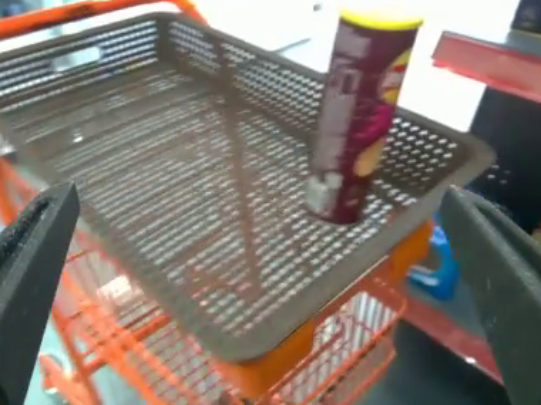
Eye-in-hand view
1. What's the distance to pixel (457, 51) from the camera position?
22.9 in
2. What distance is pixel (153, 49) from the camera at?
28.2 in
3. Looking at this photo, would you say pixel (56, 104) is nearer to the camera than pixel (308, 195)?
No
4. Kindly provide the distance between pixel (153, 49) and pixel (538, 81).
20.1 in
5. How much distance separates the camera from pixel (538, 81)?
21.5 in
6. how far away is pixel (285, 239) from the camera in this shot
19.2 in
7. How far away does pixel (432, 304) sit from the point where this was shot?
32.9 in
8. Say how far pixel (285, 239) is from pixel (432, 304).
18.1 in
